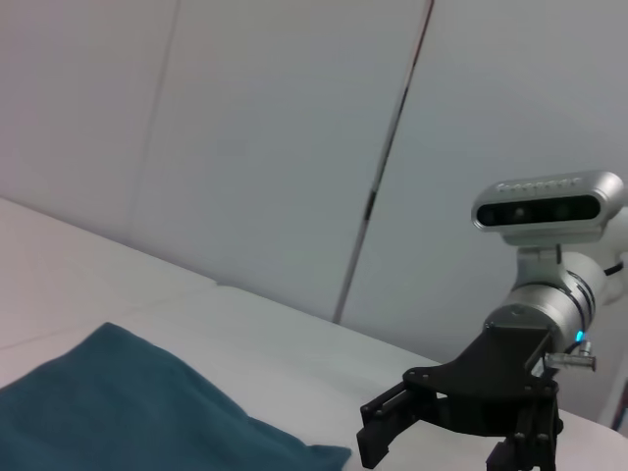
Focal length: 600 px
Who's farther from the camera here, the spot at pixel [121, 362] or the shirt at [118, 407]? The spot at pixel [121, 362].
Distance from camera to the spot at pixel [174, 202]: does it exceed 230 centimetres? no
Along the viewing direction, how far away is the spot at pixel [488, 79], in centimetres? That's 77.7 centimetres.
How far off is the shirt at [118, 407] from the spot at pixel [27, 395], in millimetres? About 68 millimetres.
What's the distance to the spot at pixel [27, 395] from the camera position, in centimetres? It's 46.5 centimetres away.
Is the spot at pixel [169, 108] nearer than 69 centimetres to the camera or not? no
